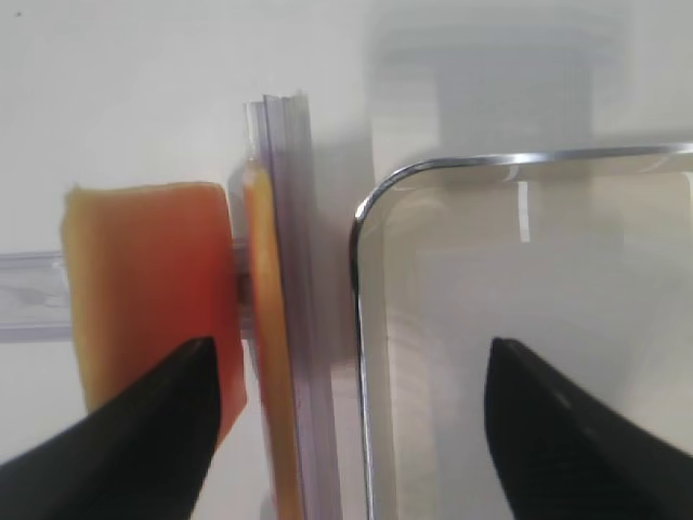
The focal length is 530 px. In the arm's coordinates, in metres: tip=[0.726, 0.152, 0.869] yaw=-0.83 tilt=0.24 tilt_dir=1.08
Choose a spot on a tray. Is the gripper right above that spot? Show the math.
Tray: pixel (559, 251)
Spot straight below the gripper: (365, 281)
Offset right in the image ≈ 0.069 m
Offset up in the image ≈ 0.012 m
Image right, in the arm's axes = (cos(yaw), sin(yaw)) = (cos(-0.83), sin(-0.83)) = (0.675, -0.738)
Image up, in the arm's axes = (-sin(yaw), cos(yaw)) = (0.738, 0.675)
Move = offset right × image right + offset up × image up = 0.069 × (0.675, -0.738) + 0.012 × (0.738, 0.675) = (0.055, -0.043) m
New position = tip + move = (0.726, 0.152) + (0.055, -0.043) = (0.781, 0.109) m
Distance to move = √(0.055² + (-0.043)²) = 0.070 m
Lined up (within 0.02 m)? 0.070 ≥ 0.02, so no
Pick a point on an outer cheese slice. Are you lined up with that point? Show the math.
Outer cheese slice: pixel (149, 254)
Spot straight below the gripper: (365, 281)
Offset right in the image ≈ -0.046 m
Offset up in the image ≈ 0.023 m
Image right, in the arm's axes = (cos(yaw), sin(yaw)) = (cos(-0.83), sin(-0.83)) = (0.675, -0.738)
Image up, in the arm's axes = (-sin(yaw), cos(yaw)) = (0.738, 0.675)
Move = offset right × image right + offset up × image up = -0.046 × (0.675, -0.738) + 0.023 × (0.738, 0.675) = (-0.014, 0.049) m
New position = tip + move = (0.726, 0.152) + (-0.014, 0.049) = (0.712, 0.201) m
Distance to move = √((-0.014)² + 0.049²) = 0.051 m
Lined up (within 0.02 m)? 0.051 ≥ 0.02, so no
